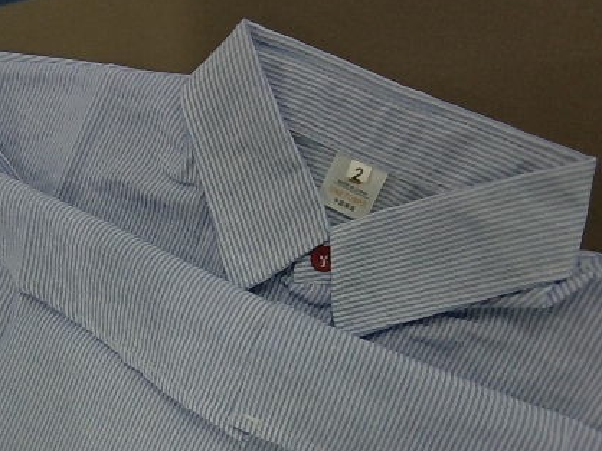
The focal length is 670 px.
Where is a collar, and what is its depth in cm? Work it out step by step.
Position in the image: (491, 228)
Edge pixels: (190, 133), (558, 279)
Span in the image = sqrt((558 - 190)^2 + (279 - 133)^2) = 396 px
Actual span ≈ 17.2 cm
Depth = focal length * actual span / span in the image = 670 * 17.2 / 396 = 29.1 cm
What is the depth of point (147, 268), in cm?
31.8
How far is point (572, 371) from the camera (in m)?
0.274
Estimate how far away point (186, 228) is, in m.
0.326
